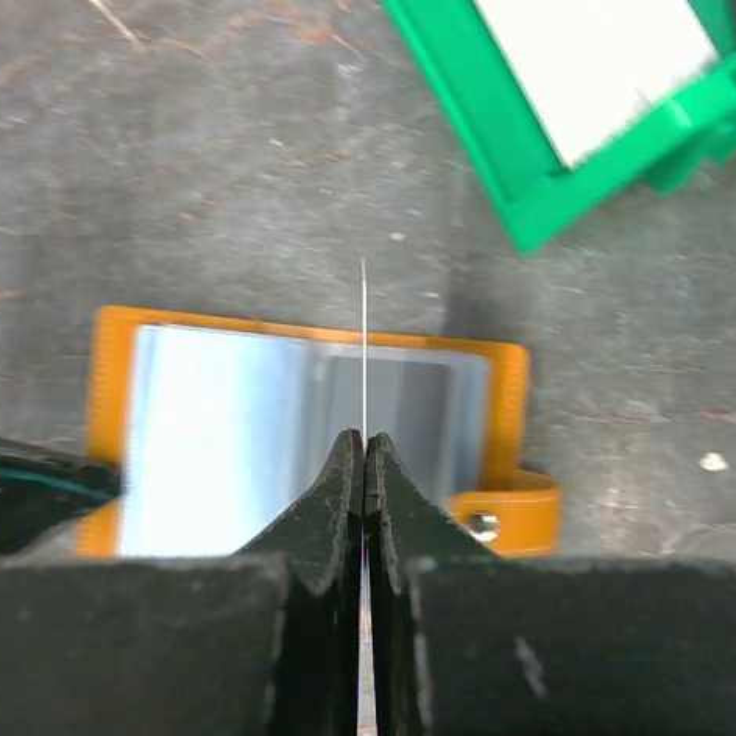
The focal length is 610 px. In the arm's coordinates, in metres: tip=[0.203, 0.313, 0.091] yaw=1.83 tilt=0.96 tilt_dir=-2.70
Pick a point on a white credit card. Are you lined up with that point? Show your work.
White credit card: at (591, 63)
Going straight down, the gripper lands at: (412, 435)
Offset right in the picture ≈ 0.058 m
Offset up in the picture ≈ 0.102 m
Picture right, in the arm's axes = (cos(yaw), sin(yaw)) = (cos(1.83), sin(1.83)) = (-0.256, 0.967)
Picture up, in the arm's axes = (-sin(yaw), cos(yaw)) = (-0.967, -0.256)
Move = offset right × picture right + offset up × picture up = 0.058 × (-0.256, 0.967) + 0.102 × (-0.967, -0.256) = (-0.113, 0.030) m
New position = tip + move = (0.203, 0.313) + (-0.113, 0.030) = (0.090, 0.343) m
Distance to move = √((-0.113)² + 0.030²) = 0.117 m
Lined up (within 0.02 m)? 0.117 ≥ 0.02, so no
